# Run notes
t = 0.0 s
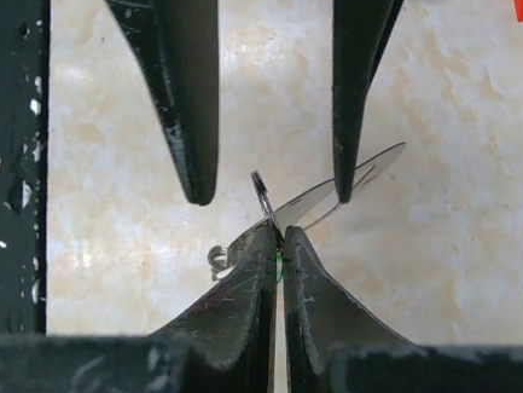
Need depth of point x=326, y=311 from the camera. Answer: 8.7 cm.
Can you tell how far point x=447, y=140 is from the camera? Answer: 34.2 cm.
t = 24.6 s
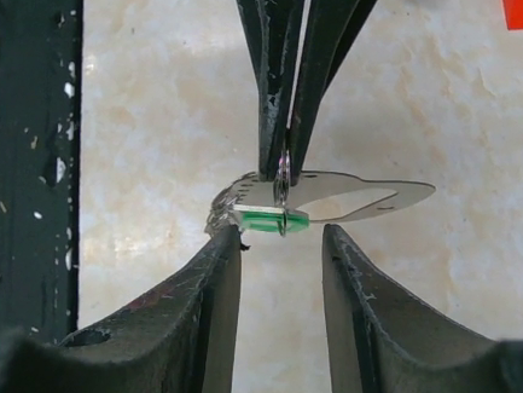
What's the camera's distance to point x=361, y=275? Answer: 10.5 cm.
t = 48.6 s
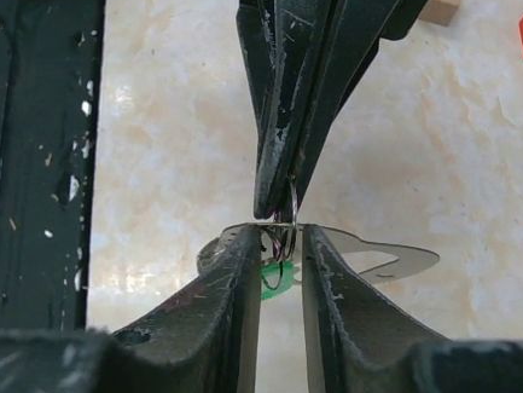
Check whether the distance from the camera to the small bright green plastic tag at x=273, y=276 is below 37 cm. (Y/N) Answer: Y.
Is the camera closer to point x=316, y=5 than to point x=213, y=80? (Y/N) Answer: Y.
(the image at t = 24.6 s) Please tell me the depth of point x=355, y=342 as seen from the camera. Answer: 7.9 cm.
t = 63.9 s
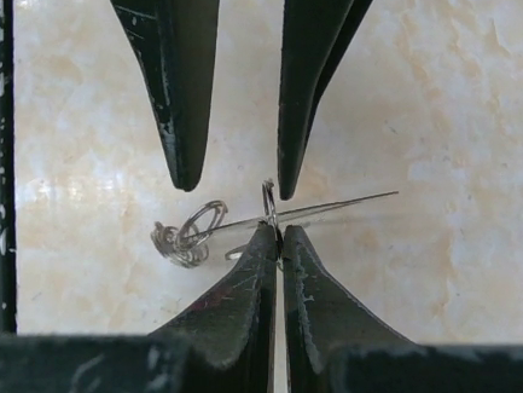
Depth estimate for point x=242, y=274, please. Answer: 10.7 cm.
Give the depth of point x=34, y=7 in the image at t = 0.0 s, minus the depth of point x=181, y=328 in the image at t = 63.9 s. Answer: 30.1 cm.
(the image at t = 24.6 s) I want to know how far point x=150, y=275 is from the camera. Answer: 37.6 cm.
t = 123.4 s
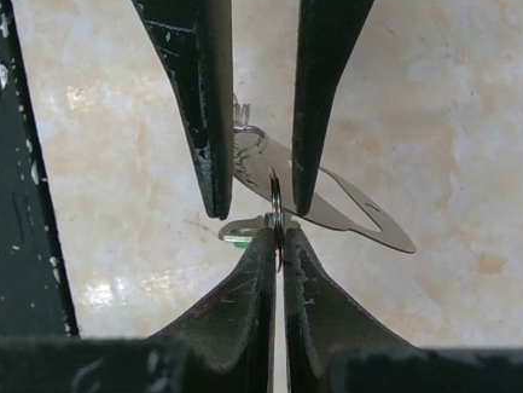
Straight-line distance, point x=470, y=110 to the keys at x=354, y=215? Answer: 10.0 cm.
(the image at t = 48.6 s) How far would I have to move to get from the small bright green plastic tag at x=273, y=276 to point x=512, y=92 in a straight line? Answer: 32.4 cm.
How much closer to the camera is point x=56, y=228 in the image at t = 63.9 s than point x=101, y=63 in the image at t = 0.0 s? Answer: 5.5 cm.
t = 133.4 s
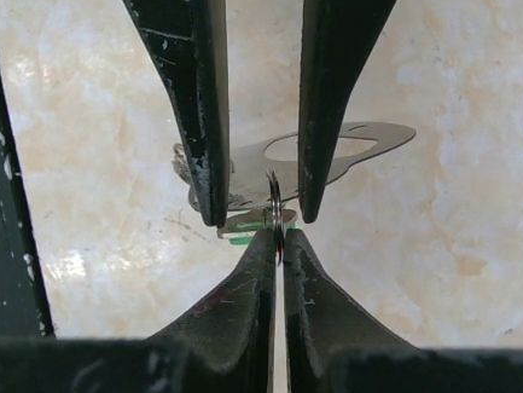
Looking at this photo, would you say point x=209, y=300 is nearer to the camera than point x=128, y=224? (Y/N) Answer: Y.
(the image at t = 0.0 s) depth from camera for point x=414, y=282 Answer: 33.0 cm.
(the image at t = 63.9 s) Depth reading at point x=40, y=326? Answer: 31.5 cm.
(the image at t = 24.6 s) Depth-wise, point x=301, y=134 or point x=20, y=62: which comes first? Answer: Point x=301, y=134.
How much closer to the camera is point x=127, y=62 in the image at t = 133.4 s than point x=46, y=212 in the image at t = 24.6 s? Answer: 6.7 cm.
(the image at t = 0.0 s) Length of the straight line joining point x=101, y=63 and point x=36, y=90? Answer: 4.9 cm.
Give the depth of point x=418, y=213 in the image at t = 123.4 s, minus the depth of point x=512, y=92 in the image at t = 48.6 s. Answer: -5.7 cm.
